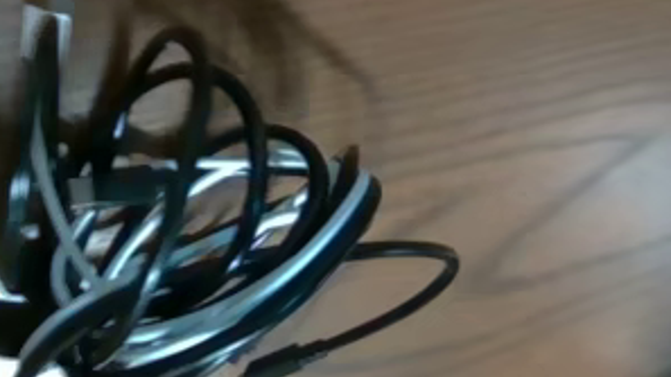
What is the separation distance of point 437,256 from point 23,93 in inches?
6.82

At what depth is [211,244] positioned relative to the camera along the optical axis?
0.214m

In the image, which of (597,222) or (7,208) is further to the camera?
(597,222)

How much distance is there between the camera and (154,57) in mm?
200

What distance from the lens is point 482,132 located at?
11.22 inches

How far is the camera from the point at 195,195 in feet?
0.729

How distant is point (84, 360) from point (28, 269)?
0.040 metres

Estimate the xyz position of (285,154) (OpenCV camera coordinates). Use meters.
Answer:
(-0.016, -0.010, 0.221)

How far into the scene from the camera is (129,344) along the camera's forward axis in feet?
0.552

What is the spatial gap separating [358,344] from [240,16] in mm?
145

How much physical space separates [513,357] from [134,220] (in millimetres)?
219

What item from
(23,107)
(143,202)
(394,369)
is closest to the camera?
(23,107)

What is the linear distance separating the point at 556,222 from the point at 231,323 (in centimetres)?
19.9

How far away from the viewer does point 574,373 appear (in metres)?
0.396

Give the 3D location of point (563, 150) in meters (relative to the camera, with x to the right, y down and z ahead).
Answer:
(0.092, -0.016, 0.315)

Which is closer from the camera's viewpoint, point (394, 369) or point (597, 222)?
point (394, 369)

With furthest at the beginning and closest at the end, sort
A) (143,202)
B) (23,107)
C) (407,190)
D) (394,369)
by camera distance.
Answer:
(394,369), (407,190), (143,202), (23,107)

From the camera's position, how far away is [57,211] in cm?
18.2

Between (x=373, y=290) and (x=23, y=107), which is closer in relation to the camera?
(x=23, y=107)

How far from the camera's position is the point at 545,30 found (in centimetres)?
28.1

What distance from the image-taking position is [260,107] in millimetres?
227

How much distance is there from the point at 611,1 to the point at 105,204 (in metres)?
0.208

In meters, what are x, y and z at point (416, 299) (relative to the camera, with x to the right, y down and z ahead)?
(0.032, 0.045, 0.304)
